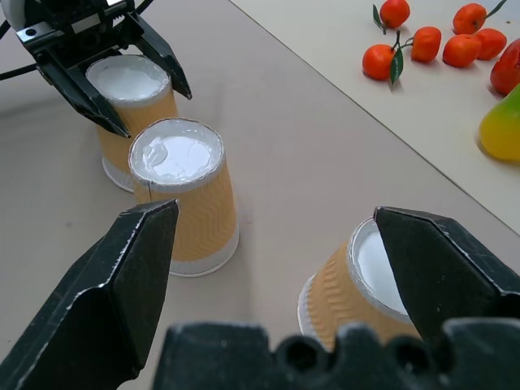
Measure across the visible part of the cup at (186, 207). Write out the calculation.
Real size ≈ 10.6 cm
Edge pixels: (168, 118), (201, 274)
Size in the image = √((201 - 168)² + (274 - 118)²) = 159 px
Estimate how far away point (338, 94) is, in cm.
36.8
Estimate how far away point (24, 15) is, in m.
0.207
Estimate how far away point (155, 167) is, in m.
0.168
